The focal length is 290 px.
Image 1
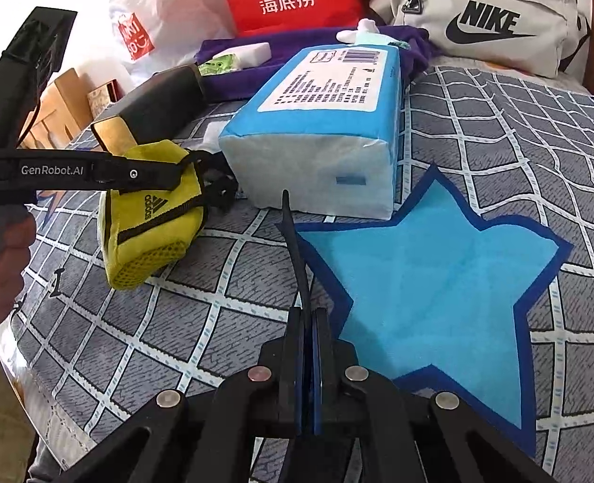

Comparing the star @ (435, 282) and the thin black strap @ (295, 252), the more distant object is the thin black strap.
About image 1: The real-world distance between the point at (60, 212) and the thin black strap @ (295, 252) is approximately 29.0 centimetres.
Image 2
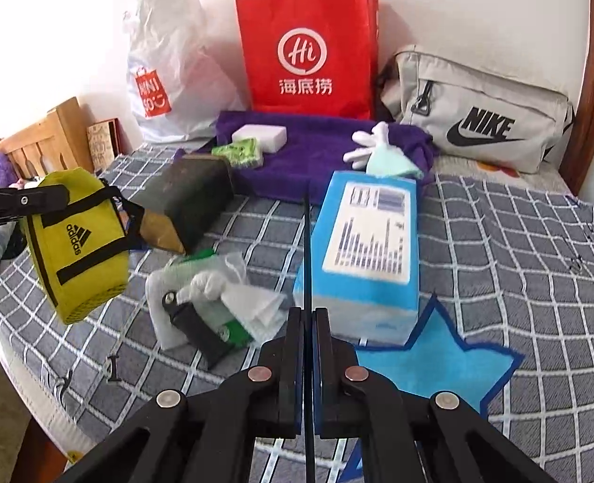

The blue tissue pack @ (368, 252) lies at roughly 21.6 centimetres from the camera.
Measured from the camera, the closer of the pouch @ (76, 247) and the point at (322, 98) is the pouch @ (76, 247).
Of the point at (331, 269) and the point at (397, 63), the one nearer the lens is the point at (331, 269).
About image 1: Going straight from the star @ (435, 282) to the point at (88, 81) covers 117.6 centimetres.
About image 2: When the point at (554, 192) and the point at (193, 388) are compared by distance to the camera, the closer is the point at (193, 388).
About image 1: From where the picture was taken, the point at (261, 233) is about 16.5 centimetres away.
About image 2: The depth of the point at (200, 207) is 31.3 centimetres.
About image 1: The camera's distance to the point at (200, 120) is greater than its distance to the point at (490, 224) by 16.5 centimetres.
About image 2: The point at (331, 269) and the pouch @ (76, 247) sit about 18.6 centimetres from each other.
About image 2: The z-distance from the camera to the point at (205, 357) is 21.9 centimetres.
